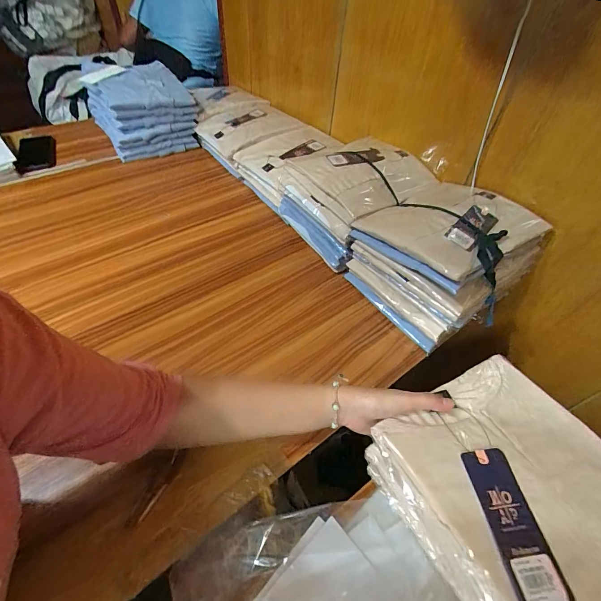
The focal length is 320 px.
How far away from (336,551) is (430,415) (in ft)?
0.595

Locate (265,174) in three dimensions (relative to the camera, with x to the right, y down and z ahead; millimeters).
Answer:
(-82, -293, 747)

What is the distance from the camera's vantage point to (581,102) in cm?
47.1

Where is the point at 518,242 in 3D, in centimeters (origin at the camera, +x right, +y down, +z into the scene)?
(33.8, -9.0, 49.8)

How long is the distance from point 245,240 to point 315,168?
221mm

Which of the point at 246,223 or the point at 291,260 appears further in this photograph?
the point at 246,223

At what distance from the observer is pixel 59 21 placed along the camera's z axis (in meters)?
1.539

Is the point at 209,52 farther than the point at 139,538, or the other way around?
the point at 209,52

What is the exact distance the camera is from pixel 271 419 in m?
0.361

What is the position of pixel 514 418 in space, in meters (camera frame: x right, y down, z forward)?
(0.241, 0.133, 0.360)

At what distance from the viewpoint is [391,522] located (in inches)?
14.77

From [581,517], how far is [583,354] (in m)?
0.412

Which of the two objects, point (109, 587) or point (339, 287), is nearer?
point (109, 587)

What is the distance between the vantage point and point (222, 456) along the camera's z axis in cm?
41.8

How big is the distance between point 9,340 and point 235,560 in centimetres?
32.1

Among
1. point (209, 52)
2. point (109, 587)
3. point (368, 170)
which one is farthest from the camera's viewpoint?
point (209, 52)

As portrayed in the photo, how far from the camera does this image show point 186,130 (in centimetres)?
89.6

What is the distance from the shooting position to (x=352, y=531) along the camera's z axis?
0.370 meters

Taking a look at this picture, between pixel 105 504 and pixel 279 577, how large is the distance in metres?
0.220

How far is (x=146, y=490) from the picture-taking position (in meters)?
0.391

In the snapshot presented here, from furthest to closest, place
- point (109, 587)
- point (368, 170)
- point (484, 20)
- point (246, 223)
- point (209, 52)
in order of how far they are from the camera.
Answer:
point (209, 52) > point (246, 223) > point (368, 170) > point (484, 20) > point (109, 587)

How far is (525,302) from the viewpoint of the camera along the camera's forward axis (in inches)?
25.37

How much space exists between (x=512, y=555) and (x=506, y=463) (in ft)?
0.253
